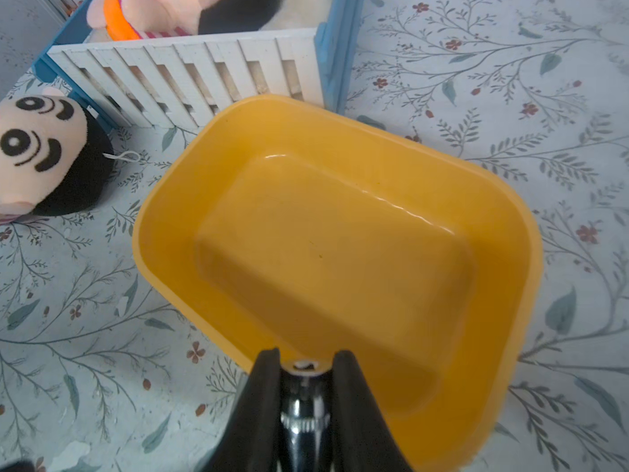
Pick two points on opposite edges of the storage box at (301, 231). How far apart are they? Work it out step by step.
Actual size ≈ 24.4 cm
Opposite edges: (178, 159), (516, 358)
Size in the image = √((516 - 178)² + (358 - 159)²) = 392 px
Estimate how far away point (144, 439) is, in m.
0.21
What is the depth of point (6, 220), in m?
0.32
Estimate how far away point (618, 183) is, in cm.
22.9
